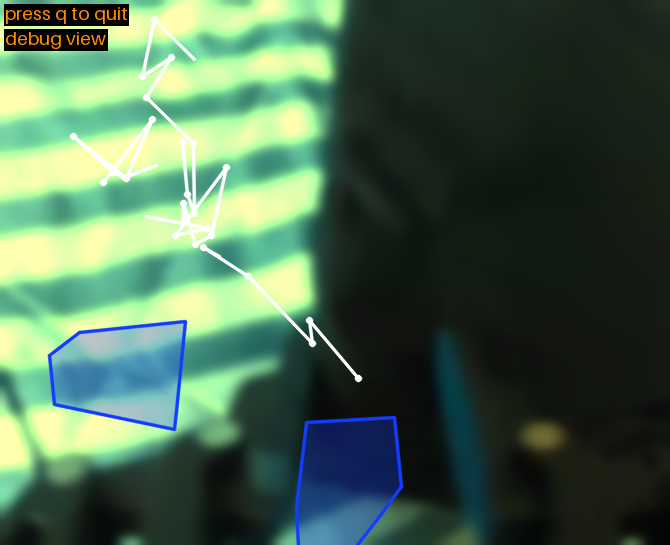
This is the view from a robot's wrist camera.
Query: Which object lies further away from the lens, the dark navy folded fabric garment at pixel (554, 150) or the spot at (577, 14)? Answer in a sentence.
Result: Of the dark navy folded fabric garment at pixel (554, 150) and the spot at (577, 14), the more distant from the viewpoint is the spot at (577, 14).
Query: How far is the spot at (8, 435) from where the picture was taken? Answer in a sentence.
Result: Looking through the camera, the spot at (8, 435) is about 100 millimetres away.
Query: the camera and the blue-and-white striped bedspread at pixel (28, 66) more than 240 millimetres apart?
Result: no
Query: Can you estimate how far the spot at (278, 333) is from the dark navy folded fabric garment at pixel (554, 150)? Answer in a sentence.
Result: The distance separating the dark navy folded fabric garment at pixel (554, 150) and the spot at (278, 333) is roughly 121 millimetres.
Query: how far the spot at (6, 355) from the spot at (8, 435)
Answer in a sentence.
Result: The vector from the spot at (6, 355) to the spot at (8, 435) has a length of 19 millimetres.
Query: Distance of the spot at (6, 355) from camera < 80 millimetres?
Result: no
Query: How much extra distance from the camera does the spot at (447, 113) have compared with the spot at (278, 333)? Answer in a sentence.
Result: Along the optical axis, the spot at (447, 113) is offset behind the spot at (278, 333) by 32 millimetres.
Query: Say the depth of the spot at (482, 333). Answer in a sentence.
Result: The distance between the lens and the spot at (482, 333) is 148 millimetres.
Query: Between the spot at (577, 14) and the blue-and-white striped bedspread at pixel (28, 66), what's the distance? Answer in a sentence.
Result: A string stretched from the spot at (577, 14) to the blue-and-white striped bedspread at pixel (28, 66) would measure 230 millimetres.
